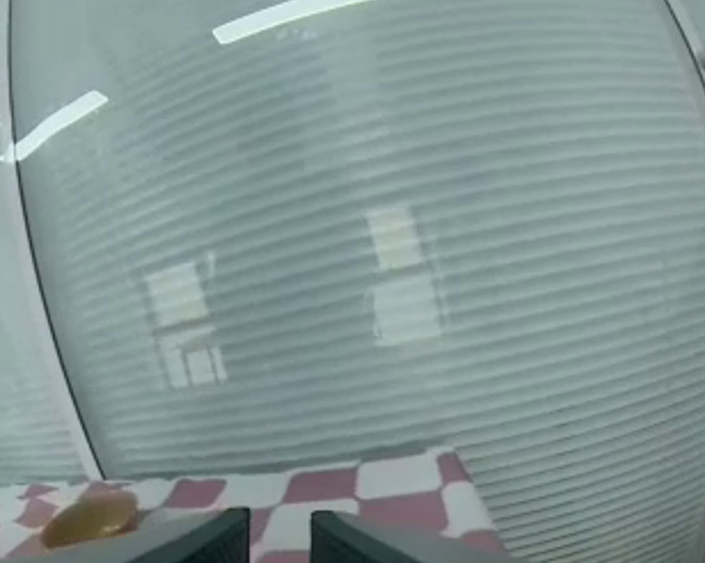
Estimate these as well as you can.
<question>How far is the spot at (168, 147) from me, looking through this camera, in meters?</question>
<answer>Depth: 0.41 meters.</answer>
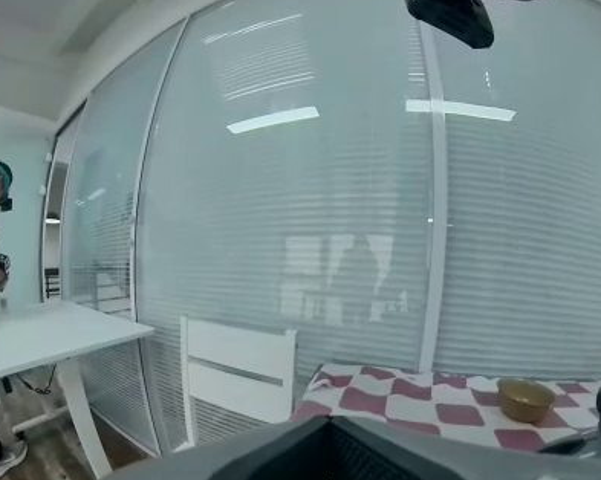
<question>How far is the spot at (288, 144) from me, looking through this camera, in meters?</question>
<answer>Depth: 0.63 meters.</answer>
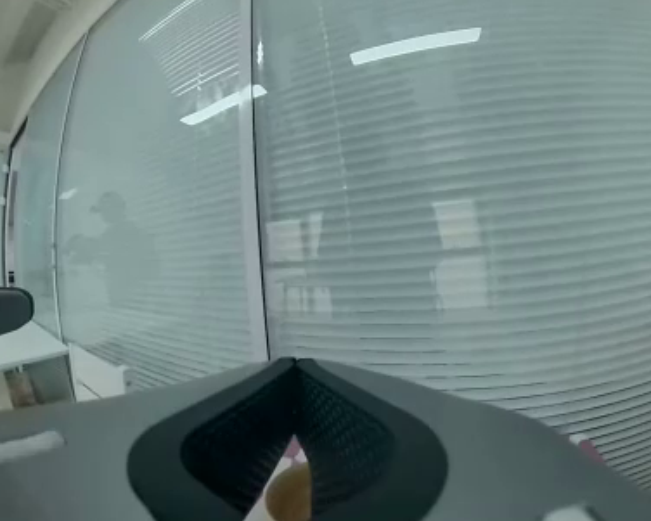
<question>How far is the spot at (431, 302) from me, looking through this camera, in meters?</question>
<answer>Depth: 0.38 meters.</answer>
